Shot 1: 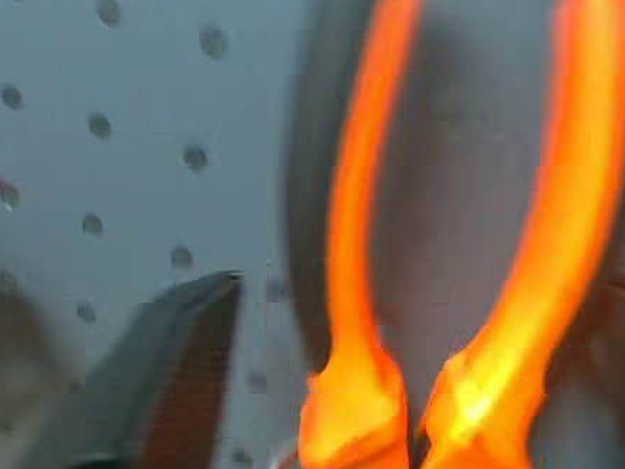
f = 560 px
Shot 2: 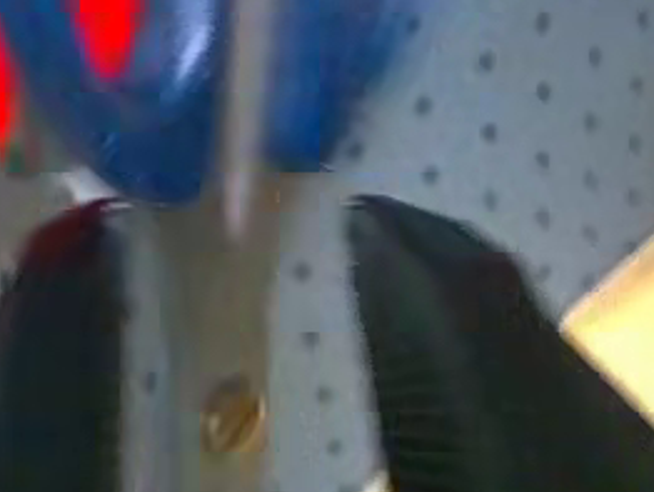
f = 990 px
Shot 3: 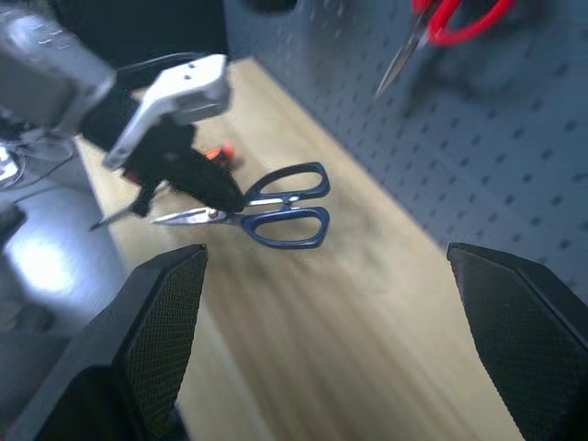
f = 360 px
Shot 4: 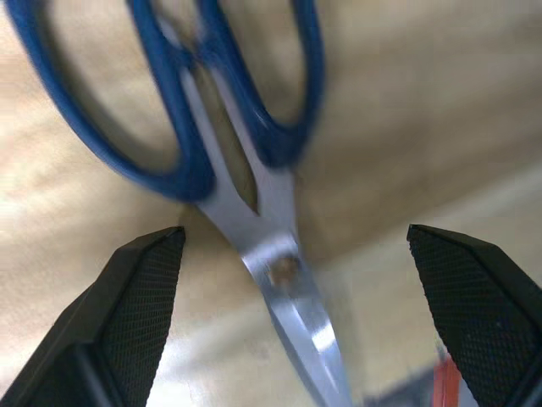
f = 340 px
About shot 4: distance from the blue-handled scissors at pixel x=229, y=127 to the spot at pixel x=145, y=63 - 0.030 m
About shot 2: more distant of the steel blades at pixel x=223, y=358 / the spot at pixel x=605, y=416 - the steel blades at pixel x=223, y=358
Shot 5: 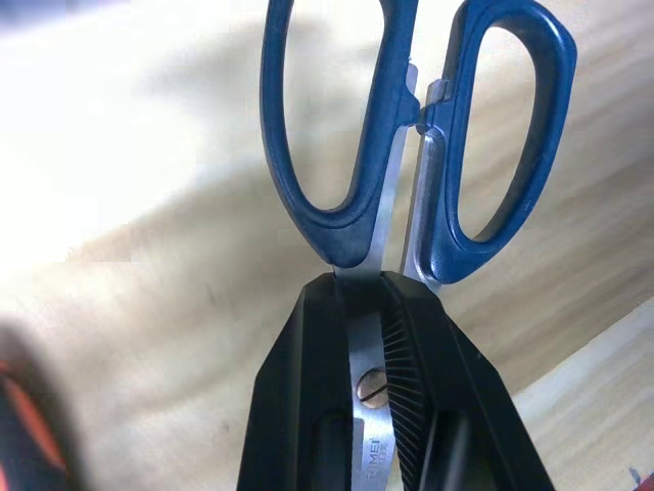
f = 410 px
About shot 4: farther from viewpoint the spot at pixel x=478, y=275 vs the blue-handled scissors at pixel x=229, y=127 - the blue-handled scissors at pixel x=229, y=127
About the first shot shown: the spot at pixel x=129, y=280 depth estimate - 0.132 m
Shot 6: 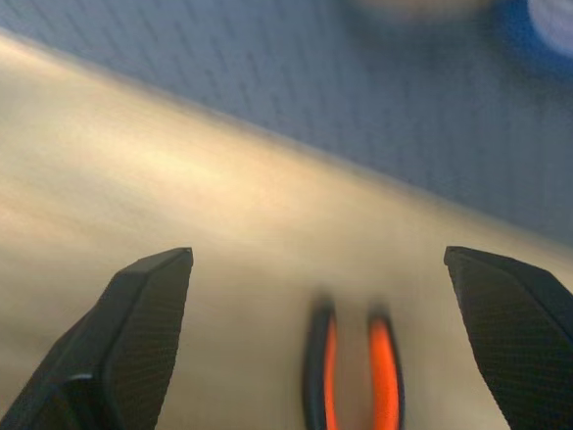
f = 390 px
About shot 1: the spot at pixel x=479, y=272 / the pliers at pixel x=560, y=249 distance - 0.023 m
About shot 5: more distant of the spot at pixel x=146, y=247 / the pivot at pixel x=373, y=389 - the spot at pixel x=146, y=247
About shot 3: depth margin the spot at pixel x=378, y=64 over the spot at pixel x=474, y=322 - 0.236 m
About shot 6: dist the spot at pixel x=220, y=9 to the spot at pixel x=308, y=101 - 0.078 m
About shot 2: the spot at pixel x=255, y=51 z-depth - 0.101 m
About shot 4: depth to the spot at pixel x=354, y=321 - 0.124 m
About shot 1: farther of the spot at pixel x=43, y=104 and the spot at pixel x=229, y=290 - the spot at pixel x=43, y=104
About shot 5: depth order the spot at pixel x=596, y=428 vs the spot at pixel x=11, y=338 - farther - the spot at pixel x=596, y=428
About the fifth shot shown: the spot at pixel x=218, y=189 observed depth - 0.166 m
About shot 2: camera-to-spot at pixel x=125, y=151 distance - 0.100 m
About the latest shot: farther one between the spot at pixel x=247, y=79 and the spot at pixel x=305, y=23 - the spot at pixel x=247, y=79
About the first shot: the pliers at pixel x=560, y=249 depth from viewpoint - 0.082 m
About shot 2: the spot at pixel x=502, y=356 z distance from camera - 0.079 m
